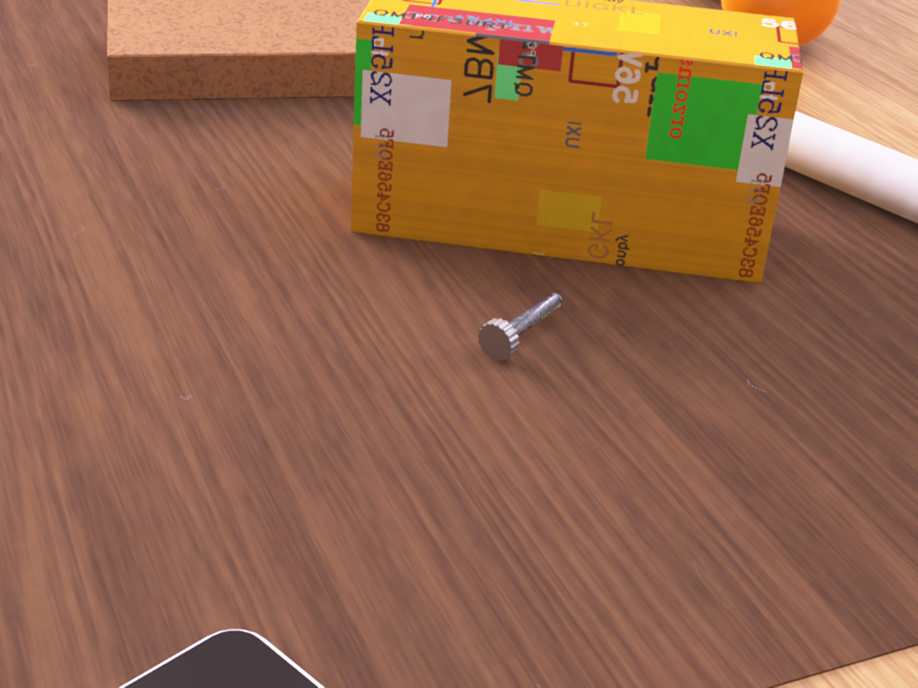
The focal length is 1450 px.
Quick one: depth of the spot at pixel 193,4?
It's 0.732 m away.
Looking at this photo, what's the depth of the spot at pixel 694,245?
Close to 0.561 m.
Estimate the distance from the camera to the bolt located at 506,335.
Roughly 0.498 m.
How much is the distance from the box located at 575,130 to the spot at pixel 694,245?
0.066 m or so.
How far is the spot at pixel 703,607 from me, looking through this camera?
About 0.404 m.
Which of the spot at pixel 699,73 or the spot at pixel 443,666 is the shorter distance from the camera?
The spot at pixel 443,666 is closer to the camera.
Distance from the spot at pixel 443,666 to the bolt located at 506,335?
I'd say 0.150 m.
